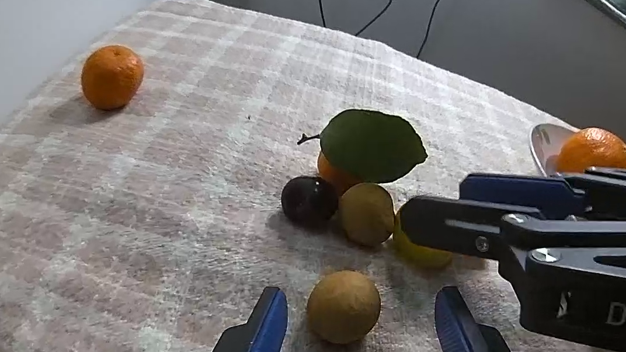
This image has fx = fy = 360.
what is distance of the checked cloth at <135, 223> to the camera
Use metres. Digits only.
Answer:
0.127
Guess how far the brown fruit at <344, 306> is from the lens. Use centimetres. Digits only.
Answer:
11.5
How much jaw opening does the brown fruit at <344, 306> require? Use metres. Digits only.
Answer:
0.026
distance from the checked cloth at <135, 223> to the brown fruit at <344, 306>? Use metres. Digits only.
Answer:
0.092
